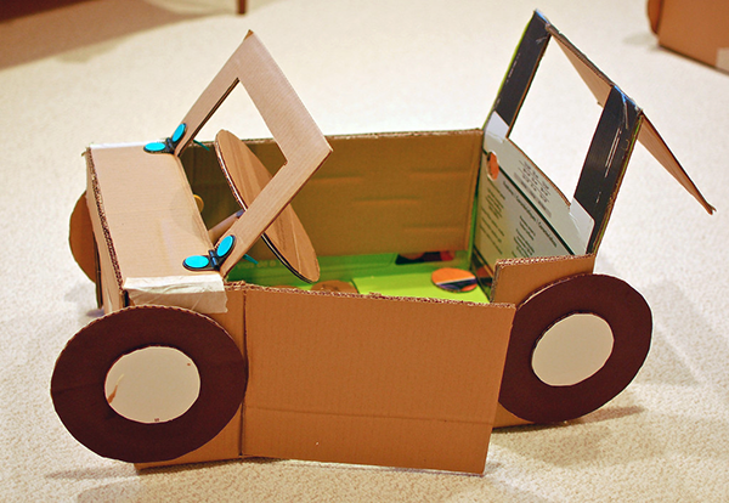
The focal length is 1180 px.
> Is the spot at pixel x=551, y=359 nearer to the camera than the cardboard side panel at x=369, y=192, or the other way round? Answer in a sentence.
Out of the cardboard side panel at x=369, y=192 and the spot at pixel x=551, y=359, closest to the camera is the spot at pixel x=551, y=359.
> What's the z-distance of the brown cardboard wheel at x=126, y=340 from the camera? Answer in a sentence.
The depth of the brown cardboard wheel at x=126, y=340 is 4.1 feet.
> Measure how far the corrugated cardboard panel at x=372, y=379 and the brown cardboard wheel at x=126, y=340 are from each other. Answer in a sentence.
The distance separating the corrugated cardboard panel at x=372, y=379 and the brown cardboard wheel at x=126, y=340 is roughly 0.9 feet.
> The corrugated cardboard panel at x=372, y=379: more than 9 feet from the lens or not?
nope
> How far does the spot at pixel x=89, y=389 lie from the point of view of this shot? Answer in a sentence.
From where the picture was taken, the spot at pixel x=89, y=389 is about 4.1 feet away.
> Depth reading at the spot at pixel x=165, y=428? Answer in a sentence.
The image puts the spot at pixel x=165, y=428 at a depth of 4.2 feet.
